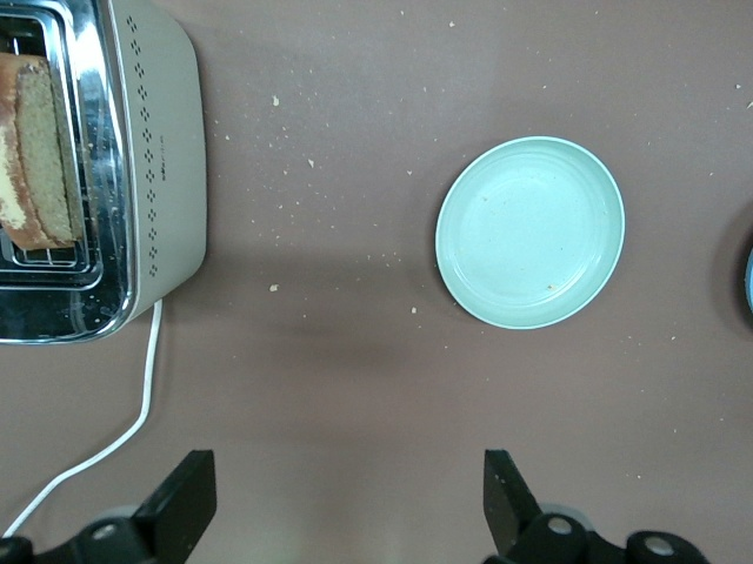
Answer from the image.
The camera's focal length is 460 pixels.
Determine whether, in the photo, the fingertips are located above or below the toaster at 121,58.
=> The fingertips appear below the toaster at 121,58 in the photo.
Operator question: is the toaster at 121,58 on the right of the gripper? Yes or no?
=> No.
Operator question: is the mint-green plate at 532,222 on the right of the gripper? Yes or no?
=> Yes.
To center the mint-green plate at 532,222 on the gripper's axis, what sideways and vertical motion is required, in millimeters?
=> You'd move 170mm right and 102mm up.
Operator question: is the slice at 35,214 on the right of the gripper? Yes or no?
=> No.
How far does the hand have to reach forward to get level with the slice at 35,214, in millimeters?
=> The slice at 35,214: 82mm.
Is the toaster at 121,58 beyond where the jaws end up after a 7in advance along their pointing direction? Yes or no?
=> No.
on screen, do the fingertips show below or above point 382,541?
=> In the photo, the fingertips are above point 382,541.
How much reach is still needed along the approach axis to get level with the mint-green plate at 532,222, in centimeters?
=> 32.6cm forward.
